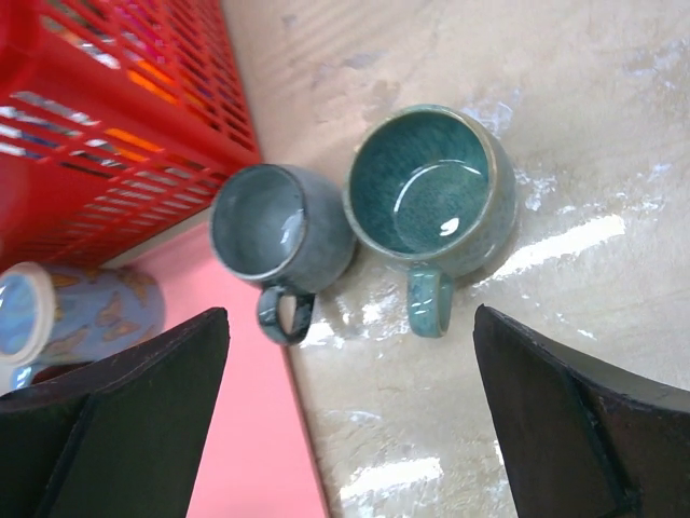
From the camera's viewpoint, would 'go right of the grey mug at [281, 232]' be a good hint for finding the handle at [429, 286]? Format: JSON
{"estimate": "yes"}

If this shot were printed on clear film and looked at from the back, would the teal glazed mug at [429, 191] appear on the left or right of the grey mug at [281, 232]? Format: JSON
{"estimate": "left"}

